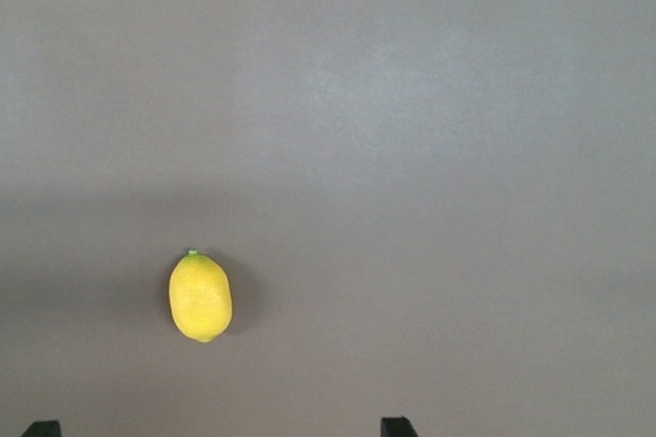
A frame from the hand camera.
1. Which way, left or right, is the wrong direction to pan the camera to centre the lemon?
Right
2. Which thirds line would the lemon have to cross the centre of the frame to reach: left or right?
Right
